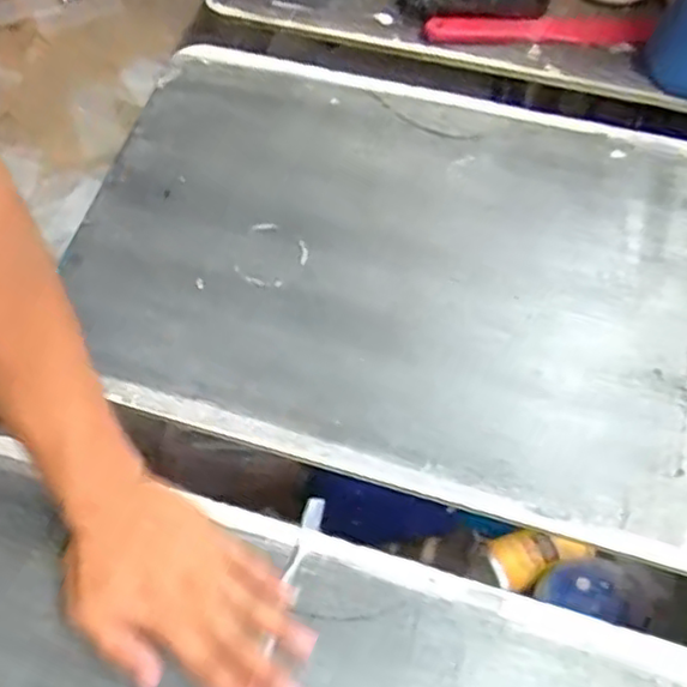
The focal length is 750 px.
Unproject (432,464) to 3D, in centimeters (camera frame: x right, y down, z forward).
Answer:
(6.2, 9.0, 56.0)

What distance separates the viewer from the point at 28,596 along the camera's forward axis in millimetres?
469

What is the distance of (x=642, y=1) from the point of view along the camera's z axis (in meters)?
0.87

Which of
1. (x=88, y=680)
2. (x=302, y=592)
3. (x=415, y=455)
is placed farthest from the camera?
(x=415, y=455)

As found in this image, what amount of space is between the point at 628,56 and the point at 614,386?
393 millimetres

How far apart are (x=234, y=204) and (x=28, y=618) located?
15.48 inches

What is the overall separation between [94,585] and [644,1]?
2.583 ft

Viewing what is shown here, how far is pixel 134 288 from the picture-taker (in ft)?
2.04

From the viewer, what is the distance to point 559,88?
818mm

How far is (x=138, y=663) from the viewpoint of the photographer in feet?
1.45

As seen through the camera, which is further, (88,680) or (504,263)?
(504,263)

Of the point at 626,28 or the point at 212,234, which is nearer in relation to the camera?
the point at 212,234

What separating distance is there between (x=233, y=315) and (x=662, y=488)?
1.125 ft

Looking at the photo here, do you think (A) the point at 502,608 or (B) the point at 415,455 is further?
(B) the point at 415,455

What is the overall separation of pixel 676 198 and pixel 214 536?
507 millimetres

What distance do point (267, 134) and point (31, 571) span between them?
446mm

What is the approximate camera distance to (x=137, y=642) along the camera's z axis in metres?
0.45

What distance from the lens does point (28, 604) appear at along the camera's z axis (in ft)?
1.53

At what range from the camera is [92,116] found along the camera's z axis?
6.418 ft

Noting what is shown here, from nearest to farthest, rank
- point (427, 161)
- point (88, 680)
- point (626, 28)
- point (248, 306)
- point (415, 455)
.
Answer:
point (88, 680) → point (415, 455) → point (248, 306) → point (427, 161) → point (626, 28)

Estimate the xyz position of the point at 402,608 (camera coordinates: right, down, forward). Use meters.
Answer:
(0.038, 0.178, 0.500)

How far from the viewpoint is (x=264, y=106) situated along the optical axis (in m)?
0.74

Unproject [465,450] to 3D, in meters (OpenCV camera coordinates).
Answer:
(0.087, 0.080, 0.568)
